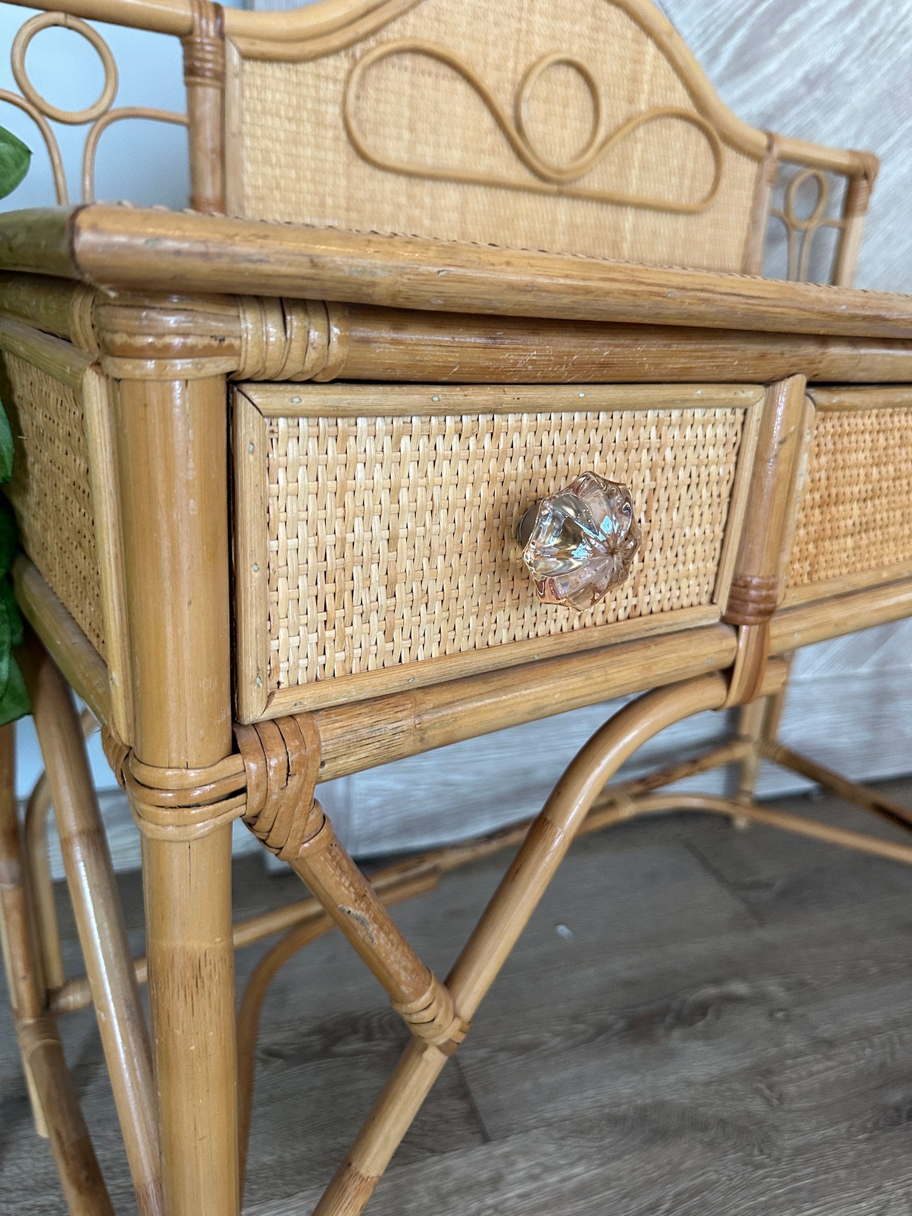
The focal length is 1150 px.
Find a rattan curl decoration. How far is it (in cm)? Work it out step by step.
Position in the image: (522, 134)
Opposite edges: (347, 90), (719, 178)
Size in the image = √((719 − 347)² + (178 − 90)²) = 382 px
Physical size ≈ 23.9 cm
Depth = focal length × physical size / size in the image = 1150 × 23.9 / 382 = 72.0 cm
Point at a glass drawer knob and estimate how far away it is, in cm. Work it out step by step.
Position in the image: (580, 541)
Opposite edges: (548, 603), (611, 482)
Size in the image = √((611 − 548)² + (603 − 482)²) = 136 px
Physical size ≈ 5.1 cm
Depth = focal length × physical size / size in the image = 1150 × 5.1 / 136 = 43.1 cm
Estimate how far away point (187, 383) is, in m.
0.35
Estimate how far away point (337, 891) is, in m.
0.46
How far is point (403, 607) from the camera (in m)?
0.42
